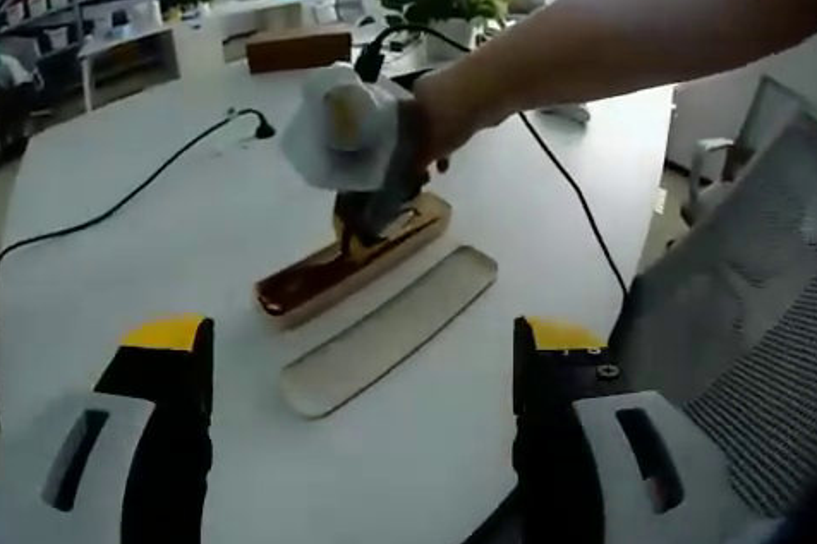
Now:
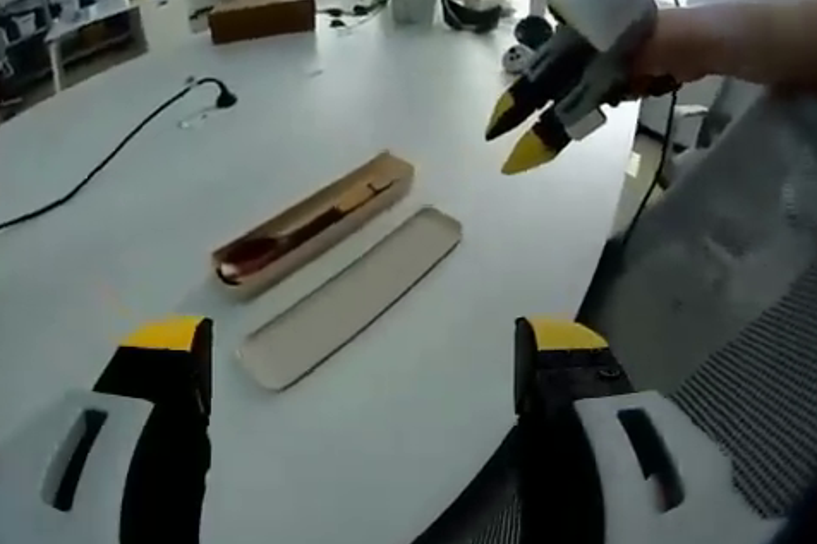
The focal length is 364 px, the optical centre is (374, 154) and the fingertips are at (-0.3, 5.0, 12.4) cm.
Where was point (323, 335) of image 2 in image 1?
[360, 367]
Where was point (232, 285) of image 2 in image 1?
[272, 315]
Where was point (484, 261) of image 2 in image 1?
[516, 298]
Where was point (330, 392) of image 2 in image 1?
[365, 421]
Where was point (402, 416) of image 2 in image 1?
[433, 445]
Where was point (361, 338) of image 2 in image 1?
[398, 371]
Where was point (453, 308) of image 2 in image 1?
[487, 342]
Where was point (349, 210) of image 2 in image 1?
[387, 246]
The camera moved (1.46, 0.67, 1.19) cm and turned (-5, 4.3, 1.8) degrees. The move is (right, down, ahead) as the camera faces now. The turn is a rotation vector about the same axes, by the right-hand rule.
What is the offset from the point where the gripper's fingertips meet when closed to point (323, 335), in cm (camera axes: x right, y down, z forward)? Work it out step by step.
In image 1: (360, 367)
Lens distortion: too large to triangulate
Estimated depth ≈ 26.4 cm
Right of the camera ≈ -4.1 cm
Down from the camera ≈ 14.5 cm
Offset = (right, down, depth) - fingertips = (-4.1, 14.5, 26.4) - (-0.3, 5.0, 12.4) = (-3.8, 9.5, 14.0) cm
Would closing now pinch that exact spot? no
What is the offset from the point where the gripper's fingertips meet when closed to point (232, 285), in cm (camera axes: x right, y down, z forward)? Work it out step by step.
In image 1: (272, 315)
Lens distortion: too large to triangulate
Estimated depth ≈ 27.8 cm
Right of the camera ≈ -12.0 cm
Down from the camera ≈ 11.1 cm
Offset = (right, down, depth) - fingertips = (-12.0, 11.1, 27.8) - (-0.3, 5.0, 12.4) = (-11.7, 6.1, 15.4) cm
Would closing now pinch that exact spot? no
